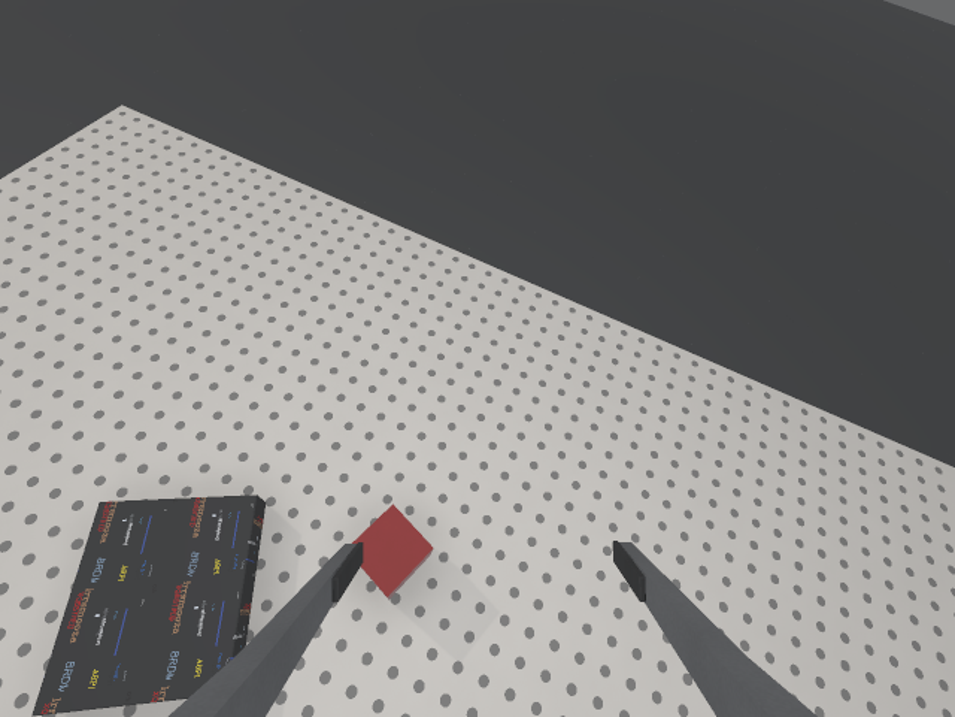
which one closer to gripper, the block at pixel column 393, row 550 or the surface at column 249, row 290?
The block at pixel column 393, row 550

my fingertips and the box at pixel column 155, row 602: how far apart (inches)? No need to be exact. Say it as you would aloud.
Twelve inches

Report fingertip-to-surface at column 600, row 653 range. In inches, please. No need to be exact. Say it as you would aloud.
Eleven inches

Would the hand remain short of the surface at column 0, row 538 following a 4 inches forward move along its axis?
Yes

